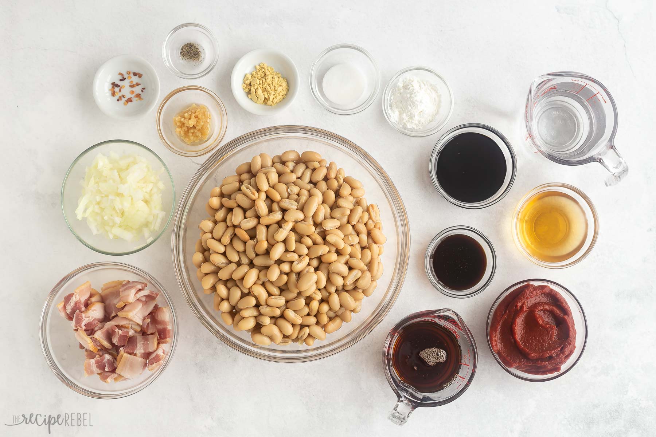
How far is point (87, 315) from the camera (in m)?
0.79
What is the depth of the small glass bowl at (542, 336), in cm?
81.4
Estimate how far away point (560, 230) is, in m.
0.82
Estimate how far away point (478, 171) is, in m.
0.82
